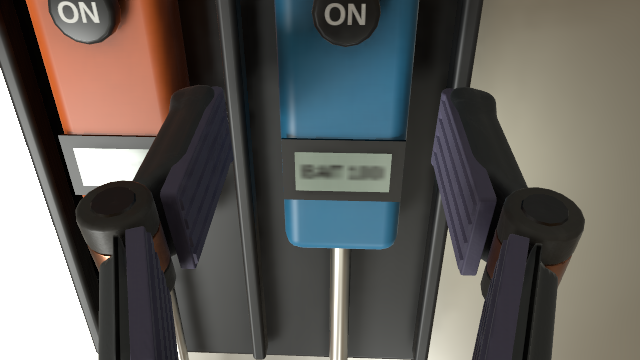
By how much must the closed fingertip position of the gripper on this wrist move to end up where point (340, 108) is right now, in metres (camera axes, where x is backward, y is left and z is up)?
(-0.017, -0.003, 0.013)

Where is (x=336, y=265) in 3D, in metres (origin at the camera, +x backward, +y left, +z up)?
(-0.196, -0.006, -0.032)

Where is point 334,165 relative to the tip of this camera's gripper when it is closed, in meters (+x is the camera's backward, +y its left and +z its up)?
(-0.025, -0.002, -0.004)

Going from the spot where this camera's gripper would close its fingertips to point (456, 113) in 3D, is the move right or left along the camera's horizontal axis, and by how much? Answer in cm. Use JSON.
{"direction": "right", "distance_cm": 3.1}

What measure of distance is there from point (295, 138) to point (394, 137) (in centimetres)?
3.0

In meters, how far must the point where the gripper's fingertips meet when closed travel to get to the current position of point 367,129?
0.024

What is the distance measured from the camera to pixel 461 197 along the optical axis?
115 millimetres

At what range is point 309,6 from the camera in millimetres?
138

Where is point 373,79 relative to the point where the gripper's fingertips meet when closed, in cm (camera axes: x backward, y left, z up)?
(-1.2, -1.3, 2.1)

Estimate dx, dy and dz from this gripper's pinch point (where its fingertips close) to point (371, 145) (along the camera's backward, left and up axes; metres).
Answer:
(-0.022, -0.013, 0.002)

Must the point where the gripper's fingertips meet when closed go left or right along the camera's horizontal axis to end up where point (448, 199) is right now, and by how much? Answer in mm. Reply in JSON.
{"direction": "right", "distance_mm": 30}

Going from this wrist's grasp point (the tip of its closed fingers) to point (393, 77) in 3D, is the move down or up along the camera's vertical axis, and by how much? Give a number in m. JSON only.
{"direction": "up", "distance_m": 0.021}

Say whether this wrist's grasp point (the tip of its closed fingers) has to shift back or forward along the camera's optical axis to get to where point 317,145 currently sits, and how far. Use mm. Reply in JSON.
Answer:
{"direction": "forward", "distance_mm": 23}

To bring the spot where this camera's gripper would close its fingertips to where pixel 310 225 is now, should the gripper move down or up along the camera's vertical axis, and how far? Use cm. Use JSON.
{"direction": "down", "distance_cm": 2.4}

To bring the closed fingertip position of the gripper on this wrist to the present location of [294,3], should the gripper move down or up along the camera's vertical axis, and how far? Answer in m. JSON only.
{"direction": "up", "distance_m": 0.039}

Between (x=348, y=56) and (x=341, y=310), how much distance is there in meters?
0.107

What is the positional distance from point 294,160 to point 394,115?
0.034 metres

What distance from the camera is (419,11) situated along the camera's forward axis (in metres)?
0.157

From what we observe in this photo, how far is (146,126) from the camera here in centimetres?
15.9

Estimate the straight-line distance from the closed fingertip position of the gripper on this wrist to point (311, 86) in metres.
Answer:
0.024
